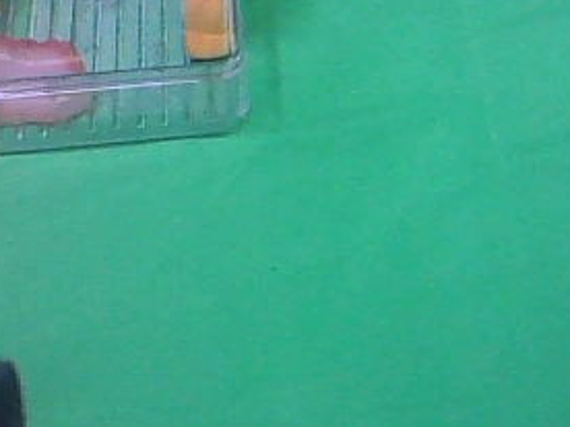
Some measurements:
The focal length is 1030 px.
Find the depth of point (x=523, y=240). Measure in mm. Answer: about 420 mm
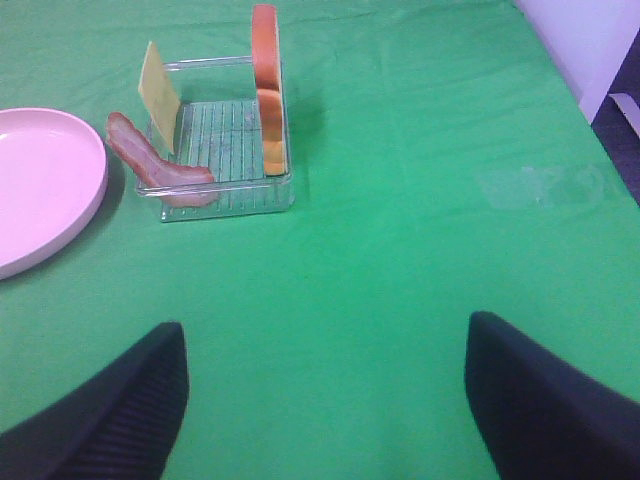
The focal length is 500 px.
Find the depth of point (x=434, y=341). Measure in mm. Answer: about 376 mm
